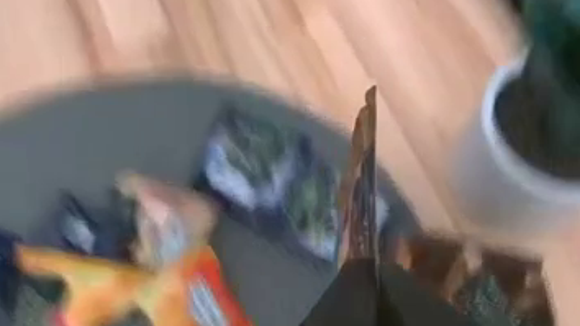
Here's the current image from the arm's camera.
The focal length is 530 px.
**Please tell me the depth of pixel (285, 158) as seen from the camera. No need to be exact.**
About 36 centimeters

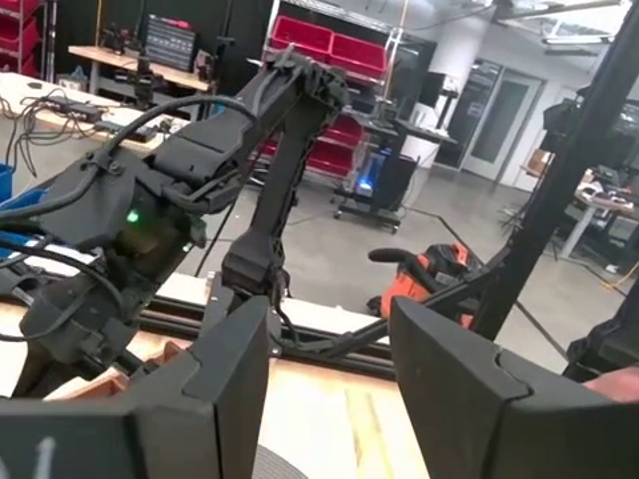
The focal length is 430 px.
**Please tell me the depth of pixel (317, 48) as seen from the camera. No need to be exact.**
About 421 centimeters

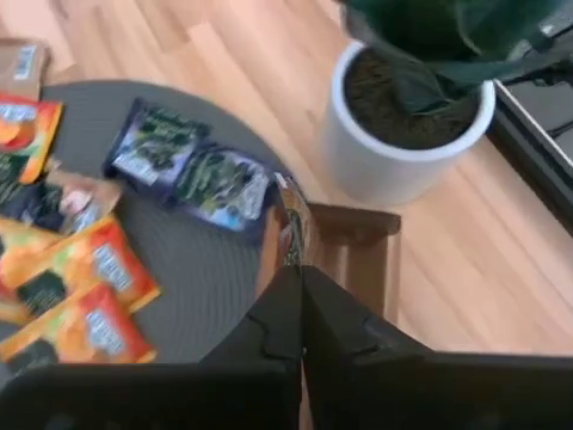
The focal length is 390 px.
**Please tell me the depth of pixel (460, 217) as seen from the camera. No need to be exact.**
About 28 centimeters

